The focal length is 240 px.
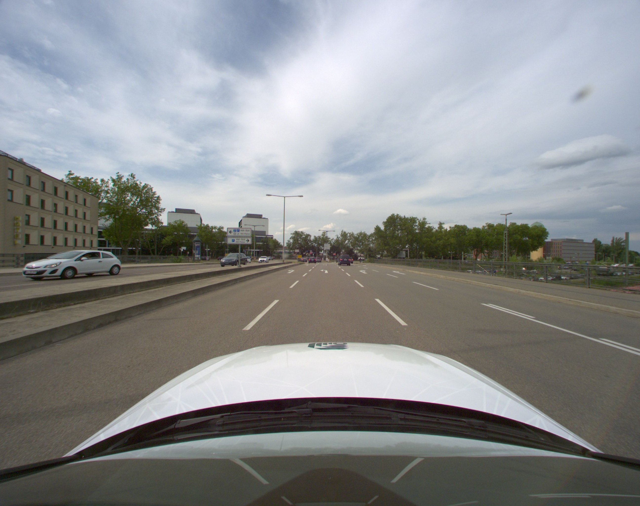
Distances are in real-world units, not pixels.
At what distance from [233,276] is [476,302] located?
38.1ft

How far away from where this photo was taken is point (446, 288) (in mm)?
11052

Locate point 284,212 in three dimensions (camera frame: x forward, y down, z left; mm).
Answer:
(36648, -5840, 6176)

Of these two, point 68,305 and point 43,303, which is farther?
point 68,305

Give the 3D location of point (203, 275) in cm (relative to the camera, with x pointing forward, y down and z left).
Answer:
(1221, 122, 616)

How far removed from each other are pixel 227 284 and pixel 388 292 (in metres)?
7.59

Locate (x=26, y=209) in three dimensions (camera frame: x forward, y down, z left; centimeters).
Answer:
(3389, -591, 4223)

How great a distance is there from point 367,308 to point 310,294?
296cm

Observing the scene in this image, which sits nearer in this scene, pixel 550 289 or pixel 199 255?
pixel 550 289

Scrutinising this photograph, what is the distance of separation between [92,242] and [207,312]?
65984 mm

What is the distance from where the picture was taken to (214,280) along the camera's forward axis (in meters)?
11.4

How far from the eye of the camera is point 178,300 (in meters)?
7.74

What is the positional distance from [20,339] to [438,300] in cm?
976

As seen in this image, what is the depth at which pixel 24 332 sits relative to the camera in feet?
13.1

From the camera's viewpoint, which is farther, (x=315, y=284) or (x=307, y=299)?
(x=315, y=284)

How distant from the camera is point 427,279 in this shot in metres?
15.3

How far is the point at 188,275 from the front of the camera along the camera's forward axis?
428 inches

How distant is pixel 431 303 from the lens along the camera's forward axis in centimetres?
752

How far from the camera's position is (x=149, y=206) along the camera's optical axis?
2507 inches

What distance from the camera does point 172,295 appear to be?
759cm

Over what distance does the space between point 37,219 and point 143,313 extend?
49.1 metres

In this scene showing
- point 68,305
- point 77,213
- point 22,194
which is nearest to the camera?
point 68,305

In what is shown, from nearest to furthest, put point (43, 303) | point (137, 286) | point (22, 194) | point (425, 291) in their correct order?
point (43, 303) < point (137, 286) < point (425, 291) < point (22, 194)
